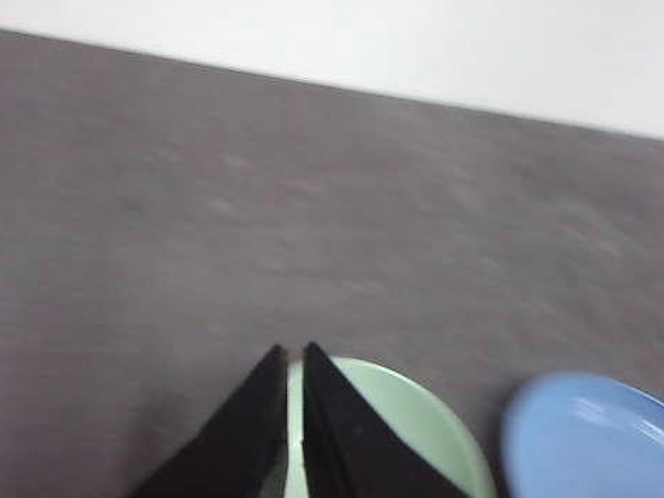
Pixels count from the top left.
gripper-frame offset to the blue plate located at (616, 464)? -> right: 0.224 metres, down: 0.254 metres, forward: 0.254 metres
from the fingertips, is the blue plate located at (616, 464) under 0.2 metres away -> nope
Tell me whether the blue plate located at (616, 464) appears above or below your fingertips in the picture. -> below
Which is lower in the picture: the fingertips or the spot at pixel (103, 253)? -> the fingertips
